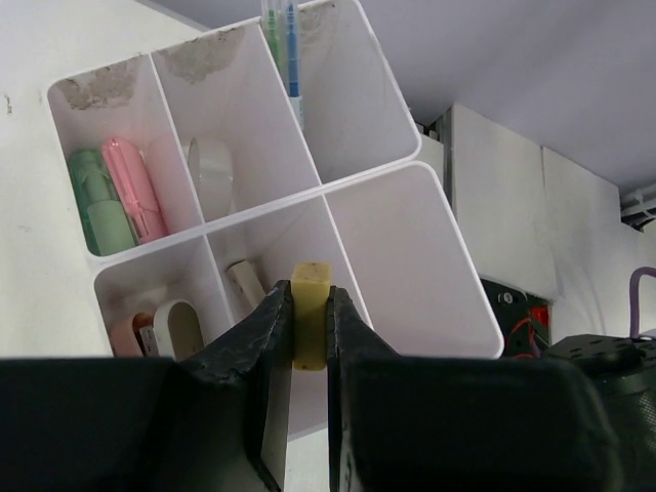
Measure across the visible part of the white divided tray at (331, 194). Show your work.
Actual span ≈ 15.6 cm
Edges: (89, 266), (432, 171)
Span in the image = √((432 - 89)² + (266 - 171)²) = 356 px
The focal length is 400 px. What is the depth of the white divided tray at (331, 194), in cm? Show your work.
Distance from the camera = focal length · actual span / span in the image = 400 · 15.6 / 356 = 17.5 cm
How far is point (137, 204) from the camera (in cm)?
23.3
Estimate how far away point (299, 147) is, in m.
0.187
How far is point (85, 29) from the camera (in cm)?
27.9
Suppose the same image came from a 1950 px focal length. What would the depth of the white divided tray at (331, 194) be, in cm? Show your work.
Distance from the camera = focal length · actual span / span in the image = 1950 · 15.6 / 356 = 85.4 cm
